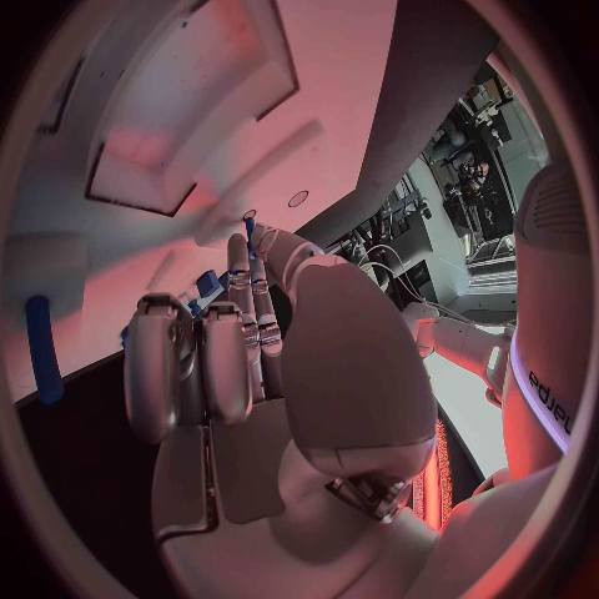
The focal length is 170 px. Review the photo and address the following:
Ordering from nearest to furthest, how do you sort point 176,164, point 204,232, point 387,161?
point 176,164 < point 204,232 < point 387,161

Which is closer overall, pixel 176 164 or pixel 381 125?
pixel 176 164

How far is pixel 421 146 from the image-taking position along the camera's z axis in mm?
182

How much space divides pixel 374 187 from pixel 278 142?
28.0cm

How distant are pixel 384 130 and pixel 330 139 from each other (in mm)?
79

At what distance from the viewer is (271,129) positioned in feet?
0.232

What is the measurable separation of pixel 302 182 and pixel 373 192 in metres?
0.265

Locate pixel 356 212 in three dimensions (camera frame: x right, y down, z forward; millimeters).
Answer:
(159, -178, 395)

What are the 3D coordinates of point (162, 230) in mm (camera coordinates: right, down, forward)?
(-83, -35, 83)

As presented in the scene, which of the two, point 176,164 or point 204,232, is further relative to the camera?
point 204,232

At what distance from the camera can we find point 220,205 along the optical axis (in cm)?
10.0

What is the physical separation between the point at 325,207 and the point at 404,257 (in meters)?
1.359

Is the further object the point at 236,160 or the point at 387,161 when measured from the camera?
the point at 387,161

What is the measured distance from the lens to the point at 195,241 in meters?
0.114

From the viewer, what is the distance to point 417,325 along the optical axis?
0.386 metres

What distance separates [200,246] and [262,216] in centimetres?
5.8

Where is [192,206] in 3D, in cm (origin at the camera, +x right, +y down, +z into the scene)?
(-6.3, -4.6, 8.6)

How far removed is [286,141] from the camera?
84 mm

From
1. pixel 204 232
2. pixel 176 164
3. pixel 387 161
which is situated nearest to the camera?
pixel 176 164

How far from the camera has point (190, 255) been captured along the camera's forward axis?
0.410ft

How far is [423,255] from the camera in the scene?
1.176m

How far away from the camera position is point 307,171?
0.383 feet

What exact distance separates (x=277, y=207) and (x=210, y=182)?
7.2 cm
